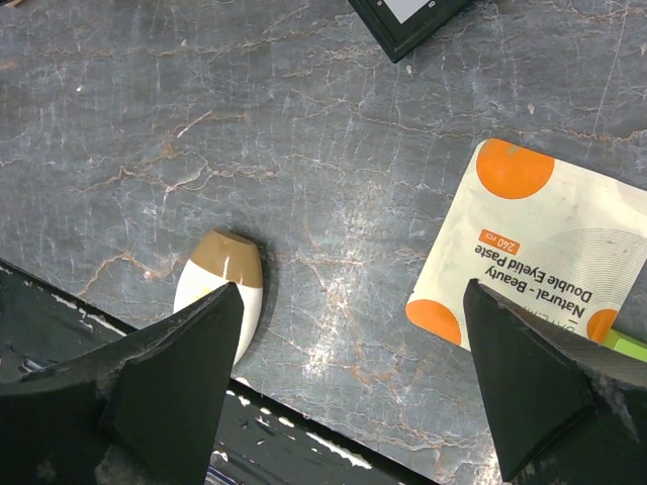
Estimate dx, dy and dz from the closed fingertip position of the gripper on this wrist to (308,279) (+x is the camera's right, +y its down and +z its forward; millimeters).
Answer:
(-19, 6, 131)

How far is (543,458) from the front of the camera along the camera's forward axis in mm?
84

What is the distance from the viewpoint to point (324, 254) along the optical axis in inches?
10.87

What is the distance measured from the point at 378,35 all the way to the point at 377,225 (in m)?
0.106

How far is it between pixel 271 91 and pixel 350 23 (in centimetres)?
6.6

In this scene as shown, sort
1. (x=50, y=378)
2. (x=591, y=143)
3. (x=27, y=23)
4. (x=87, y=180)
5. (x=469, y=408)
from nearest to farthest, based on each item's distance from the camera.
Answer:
(x=50, y=378), (x=591, y=143), (x=469, y=408), (x=87, y=180), (x=27, y=23)

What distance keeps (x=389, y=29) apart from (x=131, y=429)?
0.227 m

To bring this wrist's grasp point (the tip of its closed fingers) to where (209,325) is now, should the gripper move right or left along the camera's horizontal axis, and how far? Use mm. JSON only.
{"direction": "left", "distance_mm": 40}

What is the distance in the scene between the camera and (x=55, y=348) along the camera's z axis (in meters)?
0.375

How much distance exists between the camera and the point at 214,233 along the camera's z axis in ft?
0.939

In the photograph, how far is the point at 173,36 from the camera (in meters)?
0.323

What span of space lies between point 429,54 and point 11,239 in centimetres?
37.8

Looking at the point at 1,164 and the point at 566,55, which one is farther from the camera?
the point at 1,164

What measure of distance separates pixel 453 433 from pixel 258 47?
0.888ft

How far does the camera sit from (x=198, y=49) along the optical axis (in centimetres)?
31.3

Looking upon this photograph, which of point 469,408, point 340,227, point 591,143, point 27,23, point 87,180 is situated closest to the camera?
point 591,143

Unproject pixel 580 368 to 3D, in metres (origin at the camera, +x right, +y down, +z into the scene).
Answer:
(0.045, 0.022, 0.073)

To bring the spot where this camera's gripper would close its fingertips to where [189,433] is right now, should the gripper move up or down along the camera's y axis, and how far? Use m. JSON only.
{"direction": "down", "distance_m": 0.028}

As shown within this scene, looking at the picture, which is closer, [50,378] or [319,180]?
[50,378]

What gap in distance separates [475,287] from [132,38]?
325 mm

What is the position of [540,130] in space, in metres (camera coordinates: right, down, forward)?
(0.115, -0.059, 0.223)

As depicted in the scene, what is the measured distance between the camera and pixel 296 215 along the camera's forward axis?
0.930ft

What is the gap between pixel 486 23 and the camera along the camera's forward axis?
0.234m

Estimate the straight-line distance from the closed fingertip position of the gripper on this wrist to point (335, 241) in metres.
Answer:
0.125

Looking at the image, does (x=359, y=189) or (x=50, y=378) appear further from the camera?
(x=359, y=189)

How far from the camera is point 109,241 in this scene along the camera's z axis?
350mm

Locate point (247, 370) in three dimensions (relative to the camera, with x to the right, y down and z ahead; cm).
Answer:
(-5.1, 8.7, 30.0)
